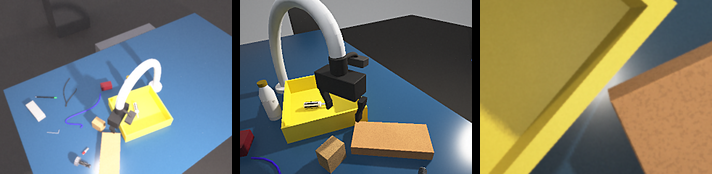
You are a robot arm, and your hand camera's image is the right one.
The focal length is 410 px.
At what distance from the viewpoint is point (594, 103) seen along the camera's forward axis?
0.732 ft

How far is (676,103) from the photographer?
7.47 inches

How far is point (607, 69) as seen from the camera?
0.150 metres

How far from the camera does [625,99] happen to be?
189 millimetres

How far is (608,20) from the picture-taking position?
21.2 cm

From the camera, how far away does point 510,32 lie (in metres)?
0.212
